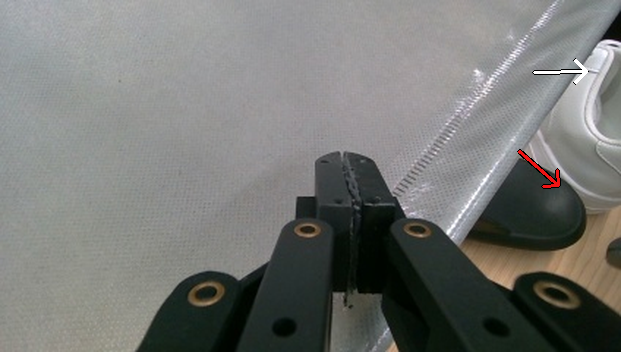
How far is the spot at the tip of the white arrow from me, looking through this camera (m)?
Maybe 0.279 metres.
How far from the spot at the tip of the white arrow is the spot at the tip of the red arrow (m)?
Around 0.104 metres.
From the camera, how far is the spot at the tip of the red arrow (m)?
I'd say 0.297 metres.
